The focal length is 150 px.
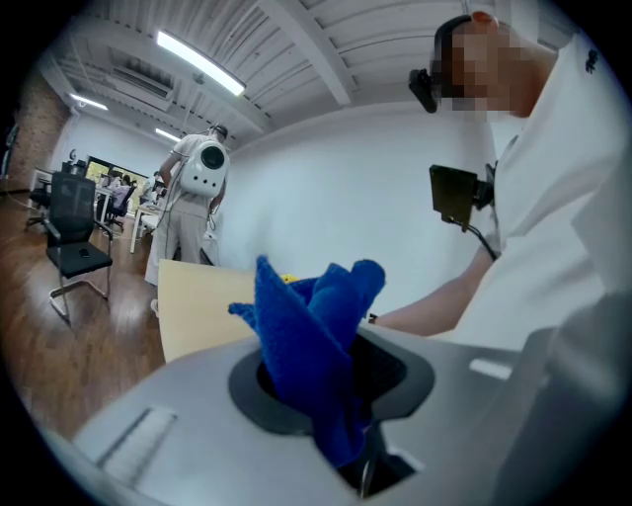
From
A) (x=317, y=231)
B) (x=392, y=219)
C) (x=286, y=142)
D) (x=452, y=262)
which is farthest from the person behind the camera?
(x=286, y=142)

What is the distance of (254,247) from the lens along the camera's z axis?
1.746 m

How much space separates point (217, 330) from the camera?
386 mm

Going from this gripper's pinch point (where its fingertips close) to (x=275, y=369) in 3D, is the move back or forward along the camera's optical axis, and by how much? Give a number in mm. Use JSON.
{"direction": "back", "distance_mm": 50}

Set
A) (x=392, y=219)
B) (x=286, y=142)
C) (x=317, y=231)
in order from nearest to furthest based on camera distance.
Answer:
(x=392, y=219), (x=317, y=231), (x=286, y=142)

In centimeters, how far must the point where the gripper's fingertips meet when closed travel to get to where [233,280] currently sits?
89.4

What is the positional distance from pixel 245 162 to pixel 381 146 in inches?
93.76

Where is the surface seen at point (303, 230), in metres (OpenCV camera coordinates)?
(-0.142, -0.186, 1.373)

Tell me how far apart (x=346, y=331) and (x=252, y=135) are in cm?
355.7

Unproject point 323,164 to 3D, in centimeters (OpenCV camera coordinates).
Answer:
(4.5, -86.1, 136.6)

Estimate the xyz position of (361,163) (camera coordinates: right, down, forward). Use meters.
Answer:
(0.370, -0.750, 1.148)

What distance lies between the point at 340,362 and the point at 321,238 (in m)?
1.203

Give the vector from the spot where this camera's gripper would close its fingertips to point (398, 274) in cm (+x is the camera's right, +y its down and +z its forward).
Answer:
(51.5, 10.2, 79.5)

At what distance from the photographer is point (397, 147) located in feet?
3.246

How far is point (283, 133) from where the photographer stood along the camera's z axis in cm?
184.2

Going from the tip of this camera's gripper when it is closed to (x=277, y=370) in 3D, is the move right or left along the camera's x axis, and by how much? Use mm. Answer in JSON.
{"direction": "left", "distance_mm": 28}

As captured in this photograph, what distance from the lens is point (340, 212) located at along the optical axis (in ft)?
3.934

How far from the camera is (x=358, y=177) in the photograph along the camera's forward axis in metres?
1.148

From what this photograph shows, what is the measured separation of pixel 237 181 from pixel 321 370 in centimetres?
302.4

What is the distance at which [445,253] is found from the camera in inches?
29.88

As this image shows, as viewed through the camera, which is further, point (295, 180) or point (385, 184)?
point (295, 180)

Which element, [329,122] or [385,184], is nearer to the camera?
[385,184]

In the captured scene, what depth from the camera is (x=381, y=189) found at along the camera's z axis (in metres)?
1.035

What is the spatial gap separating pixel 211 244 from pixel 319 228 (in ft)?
8.018

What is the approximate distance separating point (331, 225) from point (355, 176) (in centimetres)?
47.3

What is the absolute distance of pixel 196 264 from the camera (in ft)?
2.541
